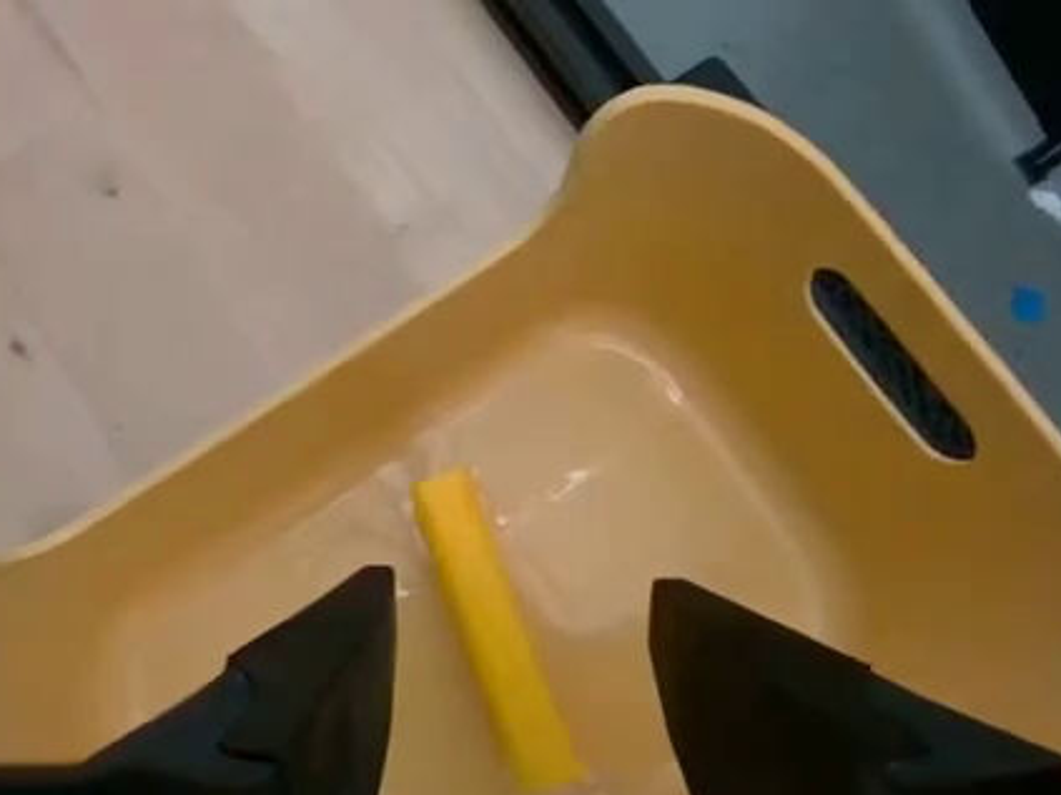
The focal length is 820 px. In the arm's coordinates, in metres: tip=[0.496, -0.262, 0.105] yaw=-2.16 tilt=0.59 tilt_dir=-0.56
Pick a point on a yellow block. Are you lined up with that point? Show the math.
Yellow block: at (452, 517)
Where the gripper would land: (505, 619)
Gap right in the picture ≈ -0.012 m
Gap up in the picture ≈ 0.023 m
Picture right, in the arm's axes = (cos(yaw), sin(yaw)) = (cos(-2.16), sin(-2.16)) = (-0.556, -0.831)
Picture up, in the arm's axes = (-sin(yaw), cos(yaw)) = (0.831, -0.556)
Move = gap right × picture right + gap up × picture up = -0.012 × (-0.556, -0.831) + 0.023 × (0.831, -0.556) = (0.026, -0.003) m
Target = tip + move = (0.496, -0.262) + (0.026, -0.003) = (0.522, -0.265) m
Distance to move = √(0.026² + (-0.003)²) = 0.026 m
Lined up (within 0.02 m)? 0.026 ≥ 0.02, so no
